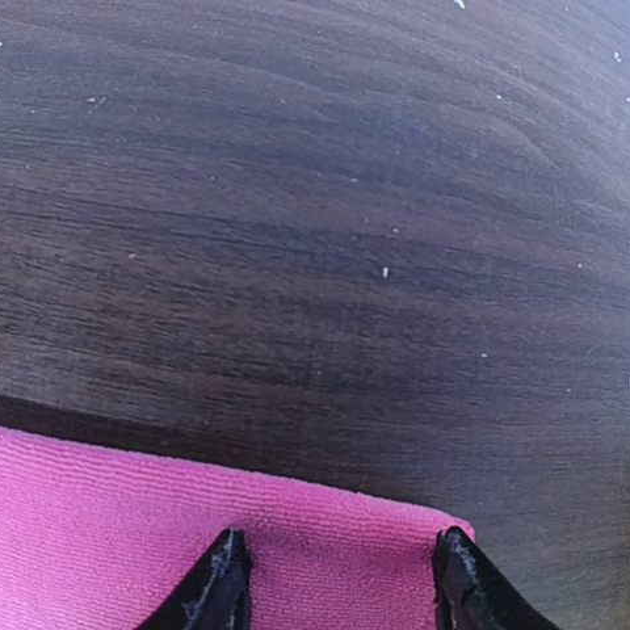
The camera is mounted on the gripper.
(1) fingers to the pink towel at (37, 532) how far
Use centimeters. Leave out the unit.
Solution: 7.1
